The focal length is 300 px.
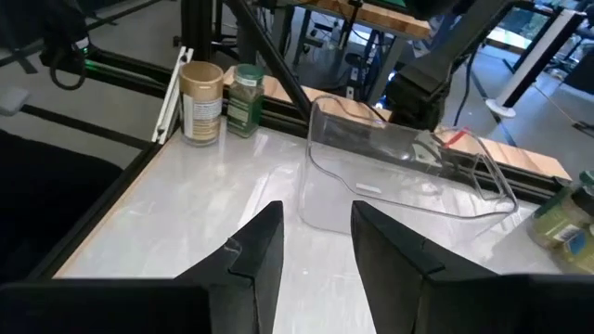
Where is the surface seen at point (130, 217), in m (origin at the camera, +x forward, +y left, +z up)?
(0.352, 0.194, -0.060)

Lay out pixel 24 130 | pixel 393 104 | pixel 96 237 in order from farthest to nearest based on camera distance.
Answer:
pixel 24 130 → pixel 393 104 → pixel 96 237

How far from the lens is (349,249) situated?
0.384 m

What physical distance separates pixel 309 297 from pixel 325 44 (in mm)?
2807

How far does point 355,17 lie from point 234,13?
1067mm

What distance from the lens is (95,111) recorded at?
1.700 meters

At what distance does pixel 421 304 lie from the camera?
60 millimetres

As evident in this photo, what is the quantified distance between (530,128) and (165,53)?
325.0 cm

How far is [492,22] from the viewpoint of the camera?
1.418ft

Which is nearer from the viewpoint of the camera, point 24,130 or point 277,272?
point 277,272

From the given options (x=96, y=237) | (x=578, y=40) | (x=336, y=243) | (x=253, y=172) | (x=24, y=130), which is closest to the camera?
(x=96, y=237)

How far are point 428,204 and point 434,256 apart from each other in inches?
17.72

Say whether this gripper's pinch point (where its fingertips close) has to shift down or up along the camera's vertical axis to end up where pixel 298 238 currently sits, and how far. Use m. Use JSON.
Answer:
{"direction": "down", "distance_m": 0.073}

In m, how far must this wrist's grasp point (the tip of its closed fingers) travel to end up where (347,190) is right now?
0.331

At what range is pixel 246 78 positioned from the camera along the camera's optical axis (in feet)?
1.425

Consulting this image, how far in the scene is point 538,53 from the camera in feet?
8.381

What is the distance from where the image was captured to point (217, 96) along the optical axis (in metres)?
0.416

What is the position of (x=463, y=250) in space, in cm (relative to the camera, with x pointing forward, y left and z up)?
(42.2, -23.5, -11.9)

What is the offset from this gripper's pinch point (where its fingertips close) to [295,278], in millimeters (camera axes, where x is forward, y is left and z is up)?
(231, 12, -108)

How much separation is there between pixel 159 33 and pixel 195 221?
2.837m

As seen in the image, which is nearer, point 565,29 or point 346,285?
point 346,285

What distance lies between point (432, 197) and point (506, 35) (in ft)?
15.405

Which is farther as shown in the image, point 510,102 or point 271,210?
point 510,102

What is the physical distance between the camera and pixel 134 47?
2382 millimetres

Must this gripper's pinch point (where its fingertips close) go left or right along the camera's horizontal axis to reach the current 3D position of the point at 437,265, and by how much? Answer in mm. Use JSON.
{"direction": "right", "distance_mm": 19}

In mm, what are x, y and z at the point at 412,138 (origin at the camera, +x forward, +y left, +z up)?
(513, -197, 47)

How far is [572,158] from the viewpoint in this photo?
246.4cm
